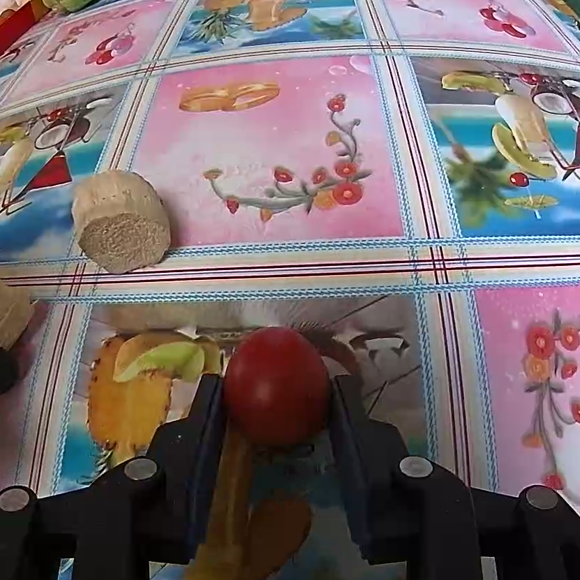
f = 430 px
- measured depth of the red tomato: 11 centimeters
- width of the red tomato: 3 centimeters
